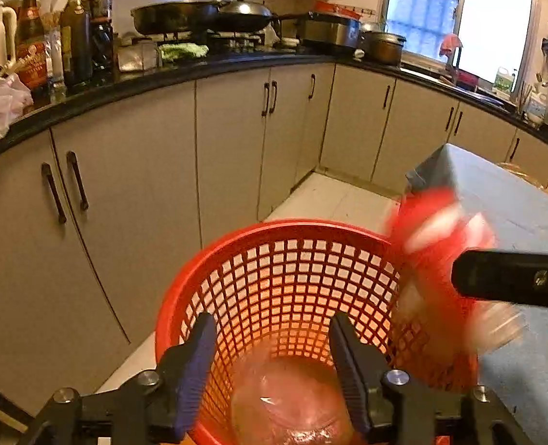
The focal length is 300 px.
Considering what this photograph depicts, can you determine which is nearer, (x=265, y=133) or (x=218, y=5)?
(x=218, y=5)

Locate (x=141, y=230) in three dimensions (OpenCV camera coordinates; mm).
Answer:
(-332, 16, 696)

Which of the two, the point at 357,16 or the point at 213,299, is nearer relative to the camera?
the point at 213,299

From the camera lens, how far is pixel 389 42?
5.074ft

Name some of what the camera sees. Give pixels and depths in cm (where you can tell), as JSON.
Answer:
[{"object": "red mesh basket", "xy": [276, 289]}, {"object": "crumpled clear plastic bag", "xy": [290, 410]}, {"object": "blue-grey covered table", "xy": [541, 381]}, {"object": "window", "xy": [464, 4]}, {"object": "black counter", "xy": [160, 81], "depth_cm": 55.9}]

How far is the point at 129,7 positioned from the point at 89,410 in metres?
1.28

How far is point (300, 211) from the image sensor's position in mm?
1564

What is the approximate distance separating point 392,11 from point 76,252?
240.6 centimetres

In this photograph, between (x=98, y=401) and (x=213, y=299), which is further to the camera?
(x=213, y=299)

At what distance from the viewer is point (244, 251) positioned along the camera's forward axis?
232 mm

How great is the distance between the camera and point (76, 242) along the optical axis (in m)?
0.52

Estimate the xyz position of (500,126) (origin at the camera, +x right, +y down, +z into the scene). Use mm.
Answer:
(1218, -542, 1200)

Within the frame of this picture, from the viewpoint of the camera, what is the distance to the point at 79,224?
51.0cm

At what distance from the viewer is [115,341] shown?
712 millimetres

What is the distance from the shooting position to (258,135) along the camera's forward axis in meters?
1.07

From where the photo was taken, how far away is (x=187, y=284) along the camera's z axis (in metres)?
0.18

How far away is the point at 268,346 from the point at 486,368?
19.0 centimetres

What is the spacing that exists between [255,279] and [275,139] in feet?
3.40
